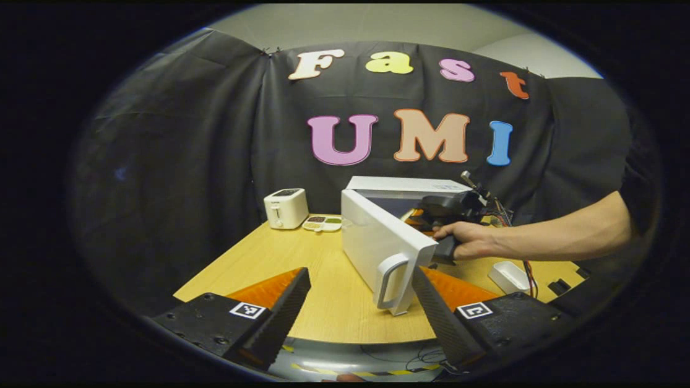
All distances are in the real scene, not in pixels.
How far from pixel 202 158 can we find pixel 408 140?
2.858 feet

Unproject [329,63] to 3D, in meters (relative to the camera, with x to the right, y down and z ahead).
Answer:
(-0.094, -0.720, 0.763)

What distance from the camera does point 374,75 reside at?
2.461ft

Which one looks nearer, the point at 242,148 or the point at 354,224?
the point at 354,224

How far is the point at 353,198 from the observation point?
1.489ft

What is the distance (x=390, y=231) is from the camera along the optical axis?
292mm

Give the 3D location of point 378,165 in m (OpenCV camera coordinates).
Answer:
(0.144, -0.141, 0.843)

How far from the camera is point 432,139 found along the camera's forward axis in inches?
30.55

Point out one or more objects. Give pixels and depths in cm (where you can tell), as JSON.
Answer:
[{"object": "white block", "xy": [508, 275]}, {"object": "white microwave", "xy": [400, 187], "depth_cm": 56.6}, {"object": "small white toaster", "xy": [286, 207], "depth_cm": 70.0}, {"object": "wooden table", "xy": [289, 261], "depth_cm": 52.8}]

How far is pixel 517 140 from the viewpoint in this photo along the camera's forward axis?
0.702 m

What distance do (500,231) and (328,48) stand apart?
3.590 ft

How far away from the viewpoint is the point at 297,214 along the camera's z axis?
2.499ft

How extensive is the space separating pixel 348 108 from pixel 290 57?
0.516m

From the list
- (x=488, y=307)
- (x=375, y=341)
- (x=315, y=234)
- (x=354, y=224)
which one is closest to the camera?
(x=488, y=307)

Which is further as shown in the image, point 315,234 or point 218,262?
point 315,234

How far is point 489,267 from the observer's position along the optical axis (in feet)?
1.429

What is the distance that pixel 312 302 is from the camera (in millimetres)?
361

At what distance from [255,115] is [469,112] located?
105.7 cm
